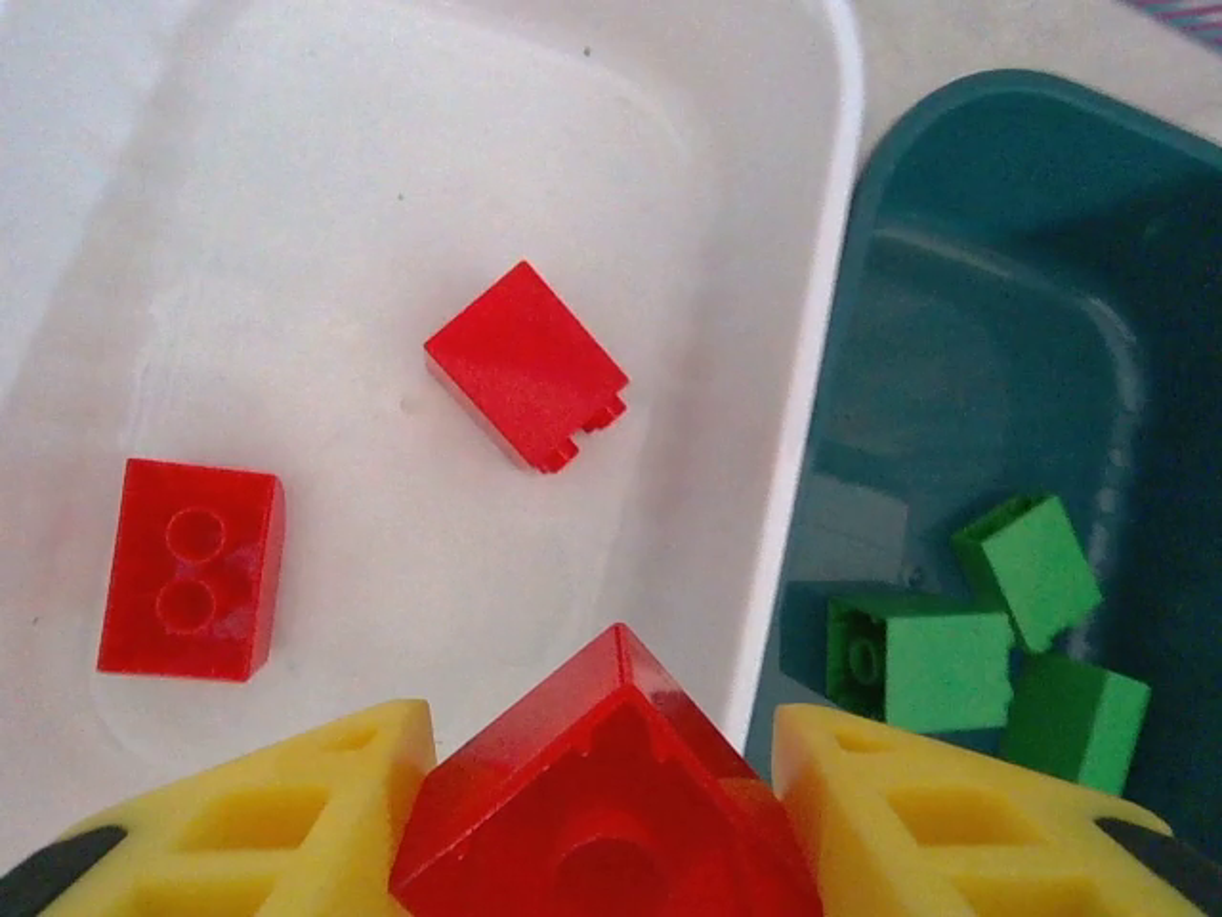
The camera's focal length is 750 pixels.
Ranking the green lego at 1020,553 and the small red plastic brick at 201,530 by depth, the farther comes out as the green lego.
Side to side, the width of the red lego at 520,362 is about 1.5 in.
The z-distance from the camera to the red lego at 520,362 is 7.0 in.
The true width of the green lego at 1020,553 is 1.3 in.
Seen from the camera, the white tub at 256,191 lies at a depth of 7.5 in.
